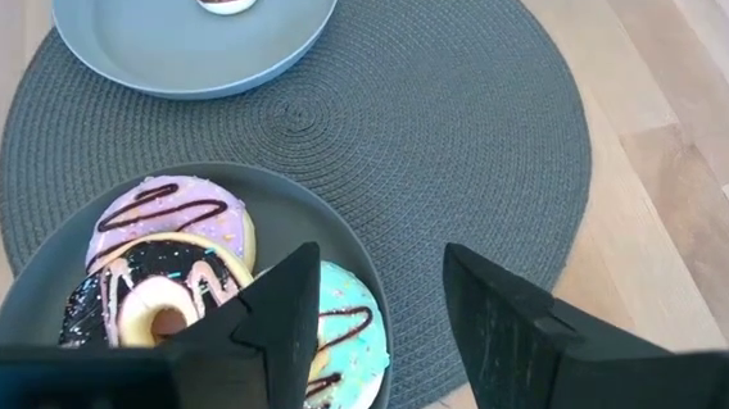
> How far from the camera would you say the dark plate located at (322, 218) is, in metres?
It's roughly 0.230 m from the lens.
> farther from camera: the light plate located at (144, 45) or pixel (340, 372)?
The light plate located at (144, 45), by depth.
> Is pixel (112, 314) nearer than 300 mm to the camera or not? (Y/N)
Y
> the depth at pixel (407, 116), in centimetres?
Looks like 26.9 cm.
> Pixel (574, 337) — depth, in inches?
It's roughly 2.5 in from the lens.
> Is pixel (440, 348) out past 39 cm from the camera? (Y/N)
N
